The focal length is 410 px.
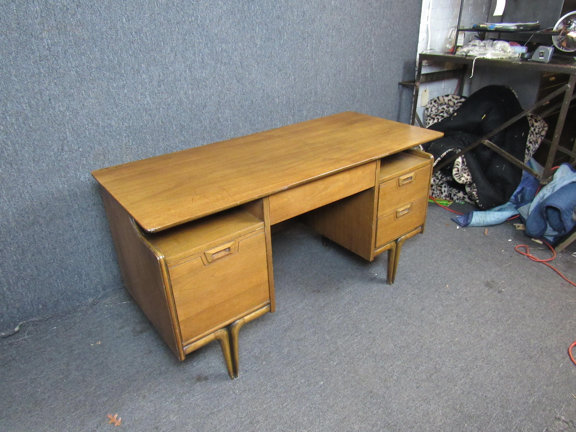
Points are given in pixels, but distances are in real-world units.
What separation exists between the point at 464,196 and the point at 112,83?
215 cm

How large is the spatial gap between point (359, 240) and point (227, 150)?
0.71 m

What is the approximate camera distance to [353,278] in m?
2.04

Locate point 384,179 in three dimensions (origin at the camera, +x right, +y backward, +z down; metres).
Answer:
(0.39, -1.69, -0.15)

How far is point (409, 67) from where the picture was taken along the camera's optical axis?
2695 millimetres

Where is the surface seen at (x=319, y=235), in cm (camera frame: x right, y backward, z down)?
(18, -242, 12)

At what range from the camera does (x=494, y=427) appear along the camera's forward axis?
4.34ft

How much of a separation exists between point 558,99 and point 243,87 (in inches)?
90.3

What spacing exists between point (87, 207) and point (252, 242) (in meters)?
0.86

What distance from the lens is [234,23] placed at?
185cm

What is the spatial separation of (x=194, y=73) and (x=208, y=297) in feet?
3.40

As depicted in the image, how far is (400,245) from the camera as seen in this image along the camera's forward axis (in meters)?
1.92

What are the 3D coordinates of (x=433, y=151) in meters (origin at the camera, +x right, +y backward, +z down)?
(0.92, -2.59, -0.41)

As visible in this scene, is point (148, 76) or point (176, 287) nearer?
point (176, 287)

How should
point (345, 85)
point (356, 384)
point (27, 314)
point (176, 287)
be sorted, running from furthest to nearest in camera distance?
point (345, 85)
point (27, 314)
point (356, 384)
point (176, 287)

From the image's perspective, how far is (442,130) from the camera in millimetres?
2732

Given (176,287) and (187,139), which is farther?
(187,139)

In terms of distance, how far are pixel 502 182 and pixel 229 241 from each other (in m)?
1.97

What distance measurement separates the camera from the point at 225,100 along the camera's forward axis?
195 cm

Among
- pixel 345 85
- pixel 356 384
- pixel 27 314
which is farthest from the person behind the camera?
pixel 345 85

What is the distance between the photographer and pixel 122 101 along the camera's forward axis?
1683mm

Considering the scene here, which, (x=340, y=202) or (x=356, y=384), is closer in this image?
(x=356, y=384)

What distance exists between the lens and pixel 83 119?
1.63 meters
